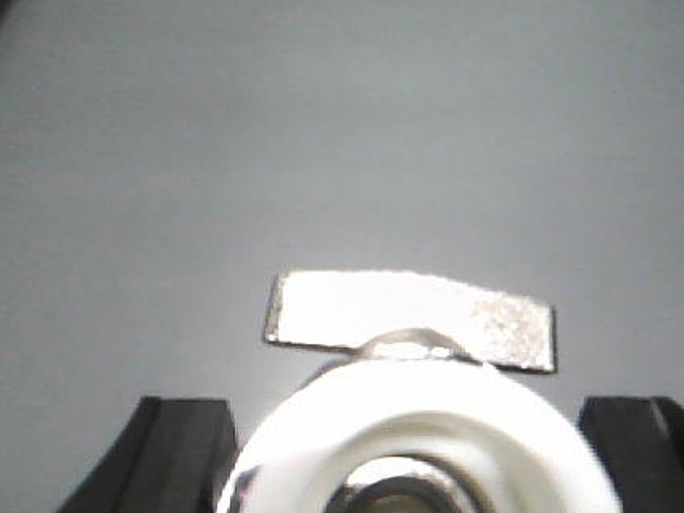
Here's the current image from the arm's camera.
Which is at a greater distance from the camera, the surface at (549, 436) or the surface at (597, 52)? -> The surface at (597, 52).
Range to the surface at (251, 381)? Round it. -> 4 feet.
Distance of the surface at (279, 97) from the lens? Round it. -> 6 feet.
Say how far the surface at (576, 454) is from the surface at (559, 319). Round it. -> 4 feet.
